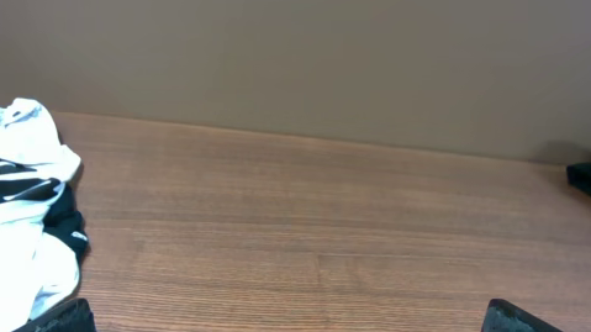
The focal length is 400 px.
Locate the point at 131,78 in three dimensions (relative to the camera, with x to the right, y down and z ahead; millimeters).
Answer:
(-233, -124, 568)

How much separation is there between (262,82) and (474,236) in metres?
0.348

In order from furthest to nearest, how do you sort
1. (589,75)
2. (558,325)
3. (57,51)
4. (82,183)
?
(589,75) > (57,51) > (82,183) > (558,325)

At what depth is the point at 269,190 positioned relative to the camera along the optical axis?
47.4 centimetres

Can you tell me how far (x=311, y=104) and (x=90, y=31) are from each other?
0.318 meters

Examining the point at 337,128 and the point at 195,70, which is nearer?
the point at 195,70

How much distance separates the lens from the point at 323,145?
611 mm

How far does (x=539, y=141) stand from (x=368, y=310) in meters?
0.510

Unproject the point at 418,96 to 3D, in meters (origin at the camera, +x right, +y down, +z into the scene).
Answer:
(0.187, -0.105, 0.612)

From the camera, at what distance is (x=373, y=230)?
1.425 ft

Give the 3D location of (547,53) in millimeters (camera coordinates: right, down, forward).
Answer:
(368, -164, 589)

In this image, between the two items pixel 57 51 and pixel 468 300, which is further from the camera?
pixel 57 51

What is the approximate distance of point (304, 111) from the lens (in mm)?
612

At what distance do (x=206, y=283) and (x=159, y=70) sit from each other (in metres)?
0.350

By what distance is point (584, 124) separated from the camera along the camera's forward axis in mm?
655

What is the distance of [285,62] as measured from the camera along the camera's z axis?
0.571 m

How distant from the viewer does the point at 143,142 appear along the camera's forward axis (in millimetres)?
530

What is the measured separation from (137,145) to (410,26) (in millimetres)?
402

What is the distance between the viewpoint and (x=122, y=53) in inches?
21.62

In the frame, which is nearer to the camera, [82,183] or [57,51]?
[82,183]

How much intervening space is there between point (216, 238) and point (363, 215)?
0.561 feet

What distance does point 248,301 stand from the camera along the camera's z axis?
0.319m

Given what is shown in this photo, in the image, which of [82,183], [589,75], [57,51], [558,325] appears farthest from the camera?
[589,75]
